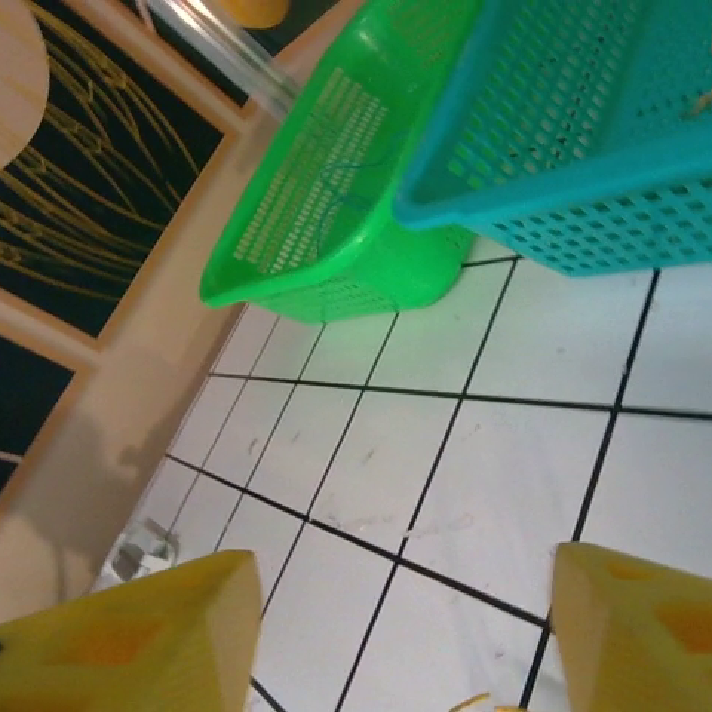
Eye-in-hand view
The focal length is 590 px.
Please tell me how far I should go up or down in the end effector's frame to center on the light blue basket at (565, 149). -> up: 3.1 centimeters
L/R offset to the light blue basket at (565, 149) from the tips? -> right: 10.1 centimeters
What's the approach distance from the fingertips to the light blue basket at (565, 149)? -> 29.8 centimeters
